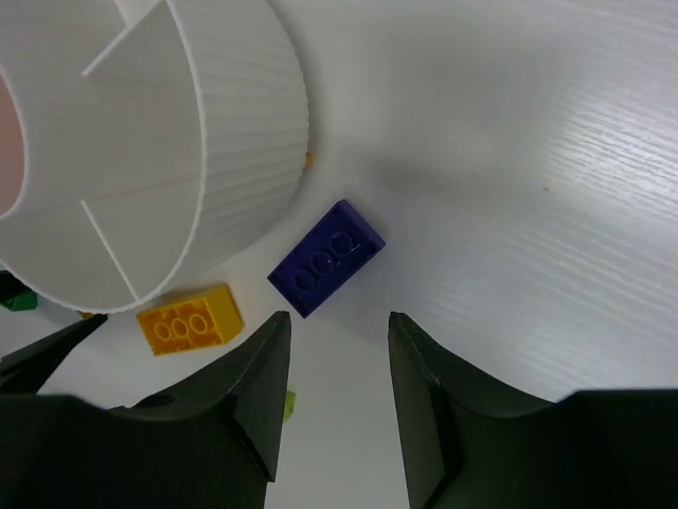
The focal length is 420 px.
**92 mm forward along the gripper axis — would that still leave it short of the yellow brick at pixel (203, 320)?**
Nope

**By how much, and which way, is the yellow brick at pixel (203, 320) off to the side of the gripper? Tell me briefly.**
82 mm to the left.

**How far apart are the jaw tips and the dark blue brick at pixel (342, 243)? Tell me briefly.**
Roughly 72 mm.

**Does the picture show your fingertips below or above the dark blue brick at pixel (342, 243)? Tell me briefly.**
In the picture, the fingertips are below the dark blue brick at pixel (342, 243).

